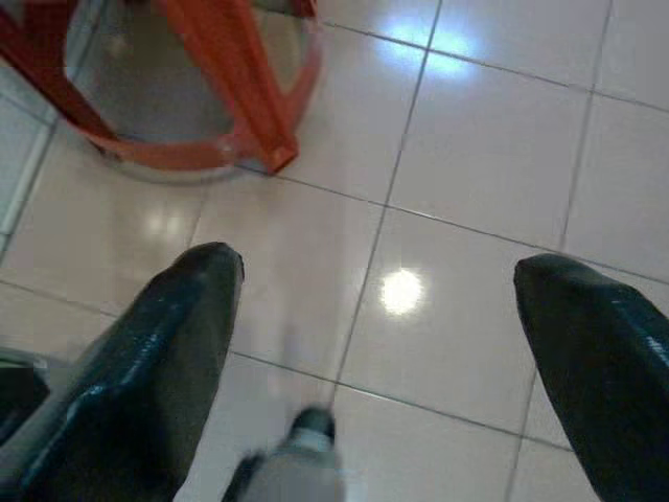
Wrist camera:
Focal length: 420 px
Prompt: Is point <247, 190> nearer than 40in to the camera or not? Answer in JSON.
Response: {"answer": true}

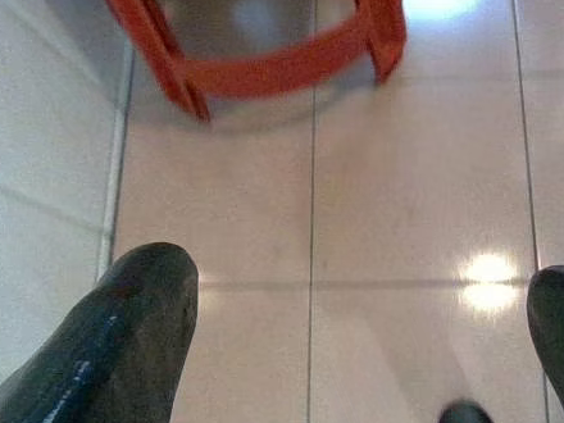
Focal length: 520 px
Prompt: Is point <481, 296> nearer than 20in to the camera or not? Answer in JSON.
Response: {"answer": false}

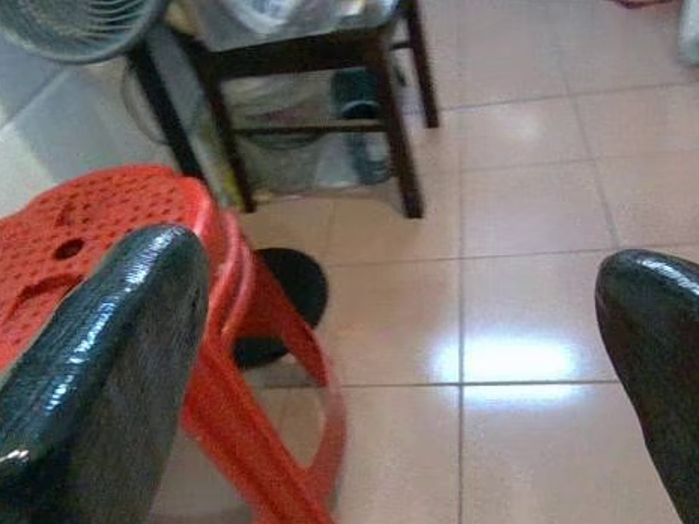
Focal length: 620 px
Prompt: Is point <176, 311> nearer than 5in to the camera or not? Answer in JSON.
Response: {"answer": true}

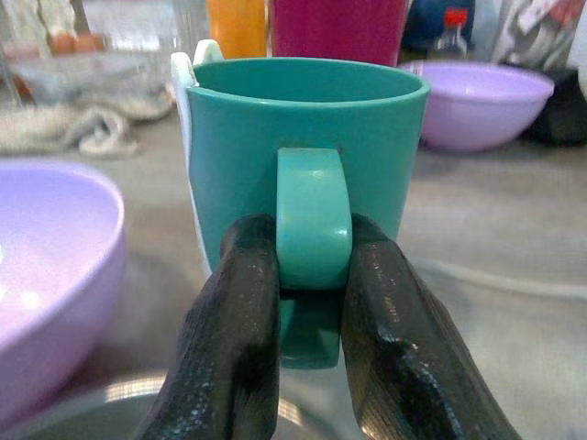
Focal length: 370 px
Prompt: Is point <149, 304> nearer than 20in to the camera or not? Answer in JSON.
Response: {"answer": true}

